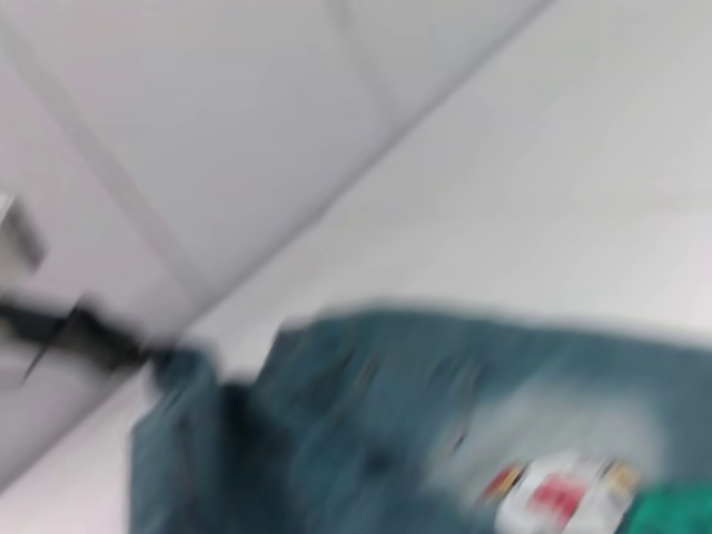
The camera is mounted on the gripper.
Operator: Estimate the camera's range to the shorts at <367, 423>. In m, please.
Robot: Maybe 0.463 m.
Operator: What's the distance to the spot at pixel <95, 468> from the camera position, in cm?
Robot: 69.8 cm, roughly.
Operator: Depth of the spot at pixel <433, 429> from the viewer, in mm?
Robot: Its depth is about 420 mm.
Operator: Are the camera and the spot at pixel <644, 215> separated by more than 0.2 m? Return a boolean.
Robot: true
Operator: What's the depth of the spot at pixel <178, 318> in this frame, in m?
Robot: The depth is 0.890 m.
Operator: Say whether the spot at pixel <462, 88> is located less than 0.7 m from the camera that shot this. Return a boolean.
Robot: false
